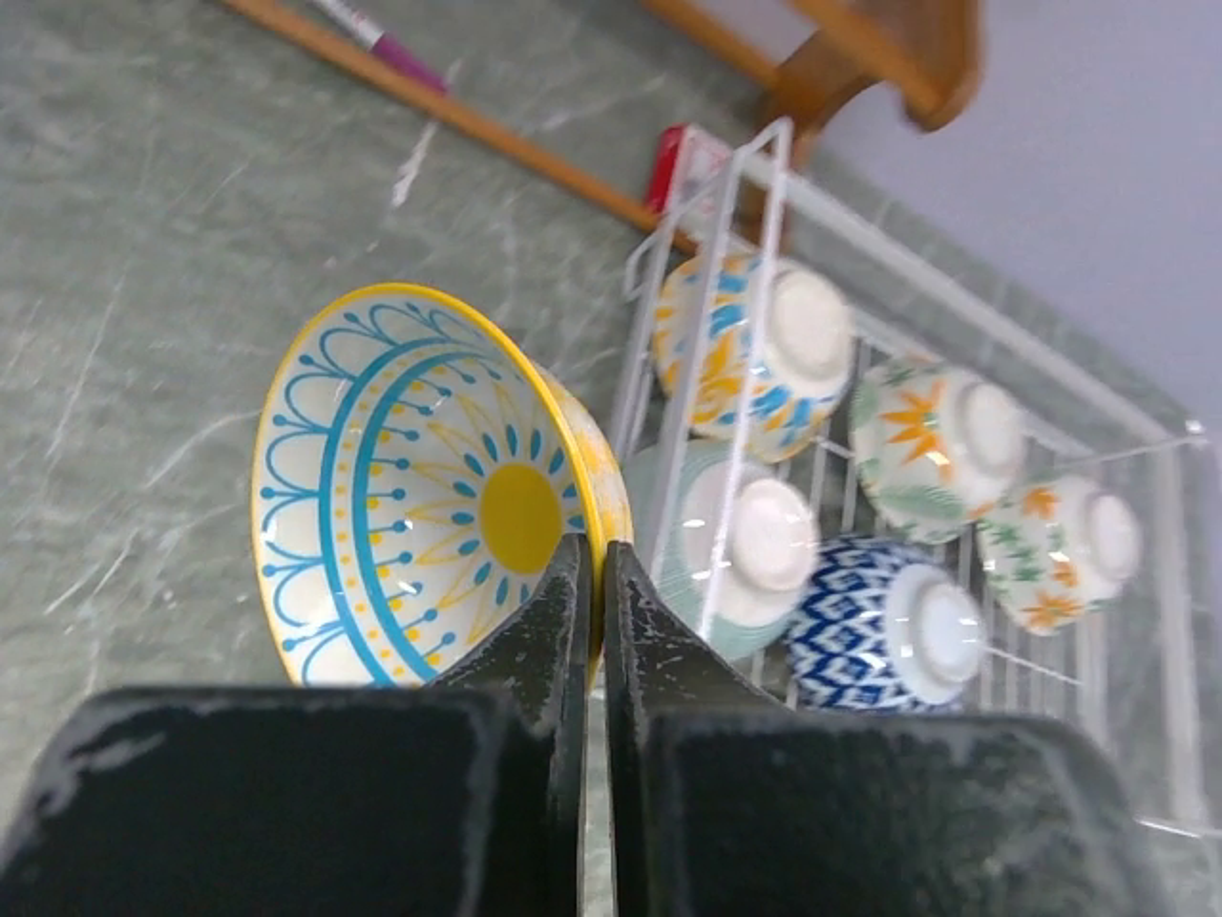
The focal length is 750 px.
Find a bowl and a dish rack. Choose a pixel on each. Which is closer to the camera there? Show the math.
Bowl: pixel (936, 430), depth ≈ 42.0 cm
Dish rack: pixel (1058, 677), depth ≈ 55.9 cm
Depths: 42.0 < 55.9
Answer: bowl
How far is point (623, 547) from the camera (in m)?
0.135
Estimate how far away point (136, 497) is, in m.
0.295
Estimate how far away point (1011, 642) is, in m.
0.554
